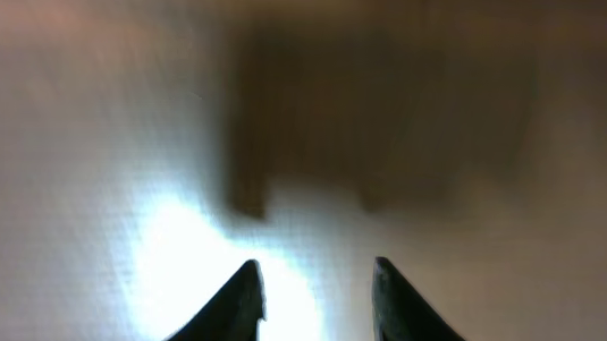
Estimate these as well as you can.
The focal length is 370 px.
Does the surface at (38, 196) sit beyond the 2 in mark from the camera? Yes
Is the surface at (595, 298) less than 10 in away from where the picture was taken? Yes
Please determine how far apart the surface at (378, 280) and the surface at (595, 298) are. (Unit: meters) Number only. 0.097
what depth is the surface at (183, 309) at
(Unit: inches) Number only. 4.8
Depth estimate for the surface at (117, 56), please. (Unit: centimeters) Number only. 10.3
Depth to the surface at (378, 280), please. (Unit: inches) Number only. 3.6
